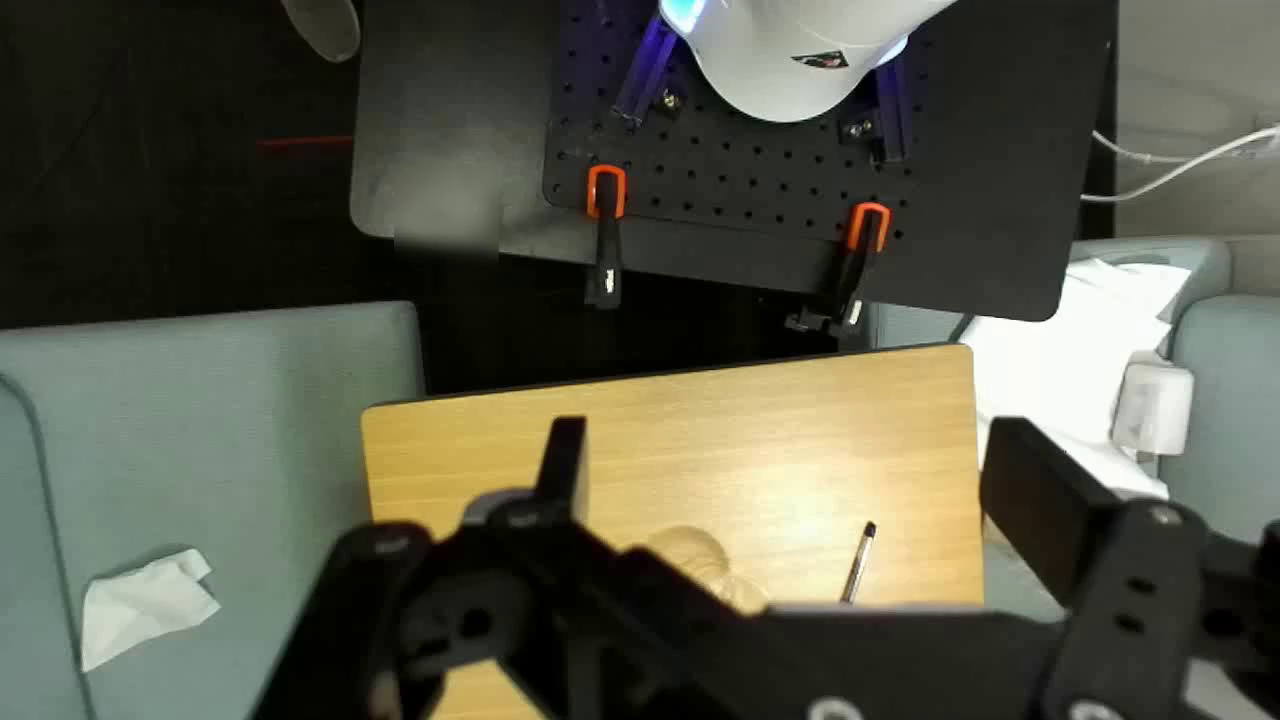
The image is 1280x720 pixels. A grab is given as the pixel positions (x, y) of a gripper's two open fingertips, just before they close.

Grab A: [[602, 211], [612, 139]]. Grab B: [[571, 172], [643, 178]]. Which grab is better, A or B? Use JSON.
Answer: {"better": "B", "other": "finger_hits_object"}

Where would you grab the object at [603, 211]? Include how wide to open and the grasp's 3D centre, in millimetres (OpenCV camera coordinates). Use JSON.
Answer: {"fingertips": [[583, 224], [637, 227]], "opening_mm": 40, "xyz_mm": [-27, -103, 548]}

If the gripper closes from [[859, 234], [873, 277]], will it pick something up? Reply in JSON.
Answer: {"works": false, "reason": "finger_hits_object"}

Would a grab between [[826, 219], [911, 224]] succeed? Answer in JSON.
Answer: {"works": true}

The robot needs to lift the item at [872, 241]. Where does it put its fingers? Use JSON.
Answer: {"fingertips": [[844, 253], [887, 257]]}

